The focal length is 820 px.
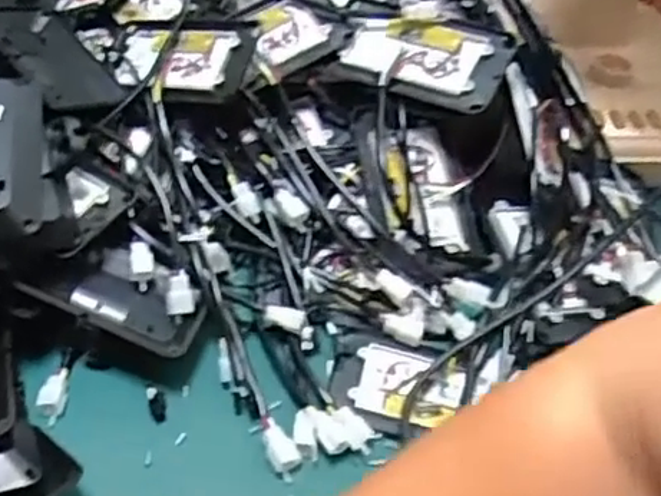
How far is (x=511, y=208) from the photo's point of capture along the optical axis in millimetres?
769

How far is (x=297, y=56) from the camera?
2.483 feet

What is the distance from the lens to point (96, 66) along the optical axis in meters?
0.744

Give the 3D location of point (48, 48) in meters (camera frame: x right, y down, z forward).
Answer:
(-0.266, -0.190, 0.747)

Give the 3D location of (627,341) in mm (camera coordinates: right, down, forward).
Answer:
(116, 38, 354)

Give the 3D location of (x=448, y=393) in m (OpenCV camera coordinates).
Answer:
(0.088, 0.113, 0.661)

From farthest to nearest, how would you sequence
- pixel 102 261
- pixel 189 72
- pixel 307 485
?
1. pixel 189 72
2. pixel 102 261
3. pixel 307 485

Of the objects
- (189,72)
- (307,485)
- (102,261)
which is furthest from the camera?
(189,72)

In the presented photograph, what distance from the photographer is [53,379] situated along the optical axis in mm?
607

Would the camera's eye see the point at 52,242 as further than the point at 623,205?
No

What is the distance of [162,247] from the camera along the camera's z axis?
666 mm

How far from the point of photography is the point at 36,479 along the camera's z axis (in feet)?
1.677

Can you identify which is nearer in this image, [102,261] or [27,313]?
[27,313]

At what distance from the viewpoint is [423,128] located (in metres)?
0.760

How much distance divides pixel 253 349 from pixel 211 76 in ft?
0.794

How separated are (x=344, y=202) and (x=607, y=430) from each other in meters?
0.425

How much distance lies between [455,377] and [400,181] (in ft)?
0.589

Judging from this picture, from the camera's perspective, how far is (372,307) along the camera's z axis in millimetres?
694

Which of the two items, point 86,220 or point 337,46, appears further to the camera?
point 337,46

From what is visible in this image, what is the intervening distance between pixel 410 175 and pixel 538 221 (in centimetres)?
11.6

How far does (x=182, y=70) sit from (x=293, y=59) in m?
0.101

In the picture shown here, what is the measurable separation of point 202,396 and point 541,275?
0.962ft

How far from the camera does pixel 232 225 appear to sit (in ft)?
2.360
